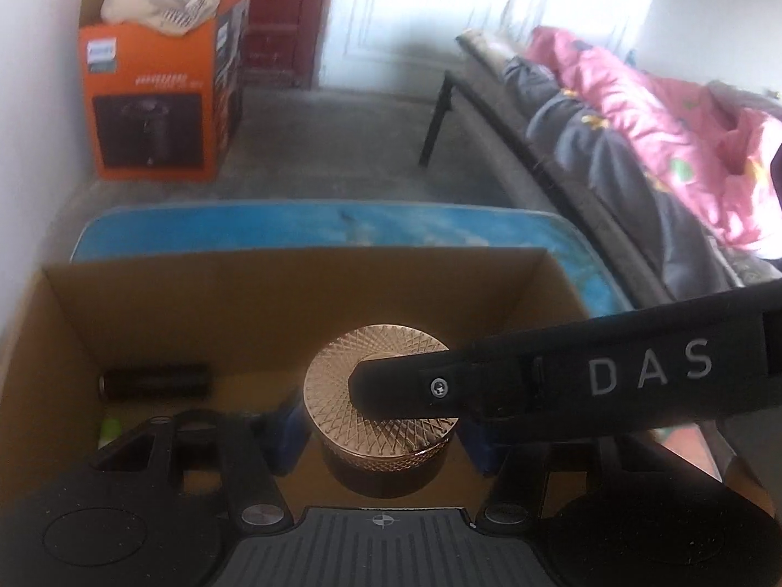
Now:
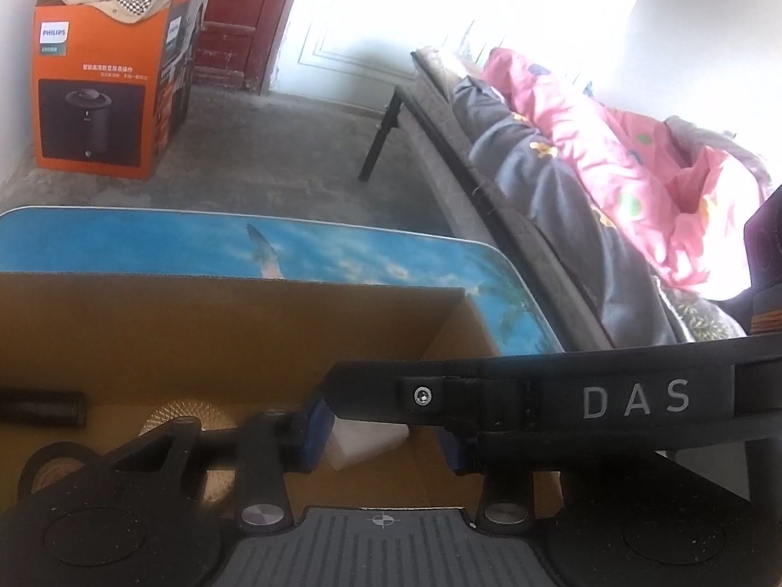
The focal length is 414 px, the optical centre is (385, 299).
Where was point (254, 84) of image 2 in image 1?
[303, 81]
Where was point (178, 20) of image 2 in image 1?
[225, 27]
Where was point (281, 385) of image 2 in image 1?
hidden
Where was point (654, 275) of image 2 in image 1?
[709, 236]
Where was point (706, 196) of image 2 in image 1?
[751, 157]
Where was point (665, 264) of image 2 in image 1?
[718, 225]
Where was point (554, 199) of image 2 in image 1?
[610, 169]
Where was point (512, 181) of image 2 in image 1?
[569, 154]
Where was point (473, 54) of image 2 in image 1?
[514, 33]
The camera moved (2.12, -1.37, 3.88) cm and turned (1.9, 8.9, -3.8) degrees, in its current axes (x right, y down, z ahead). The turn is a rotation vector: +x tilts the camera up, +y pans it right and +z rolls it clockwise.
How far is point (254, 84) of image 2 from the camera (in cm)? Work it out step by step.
Same point in image 1: (303, 81)
Lens distortion: too large to triangulate
Depth by eye ≈ 160.0 cm
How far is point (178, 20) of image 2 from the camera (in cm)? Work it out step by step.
Same point in image 1: (225, 27)
Lens distortion: too large to triangulate
Depth by eye ≈ 78.3 cm
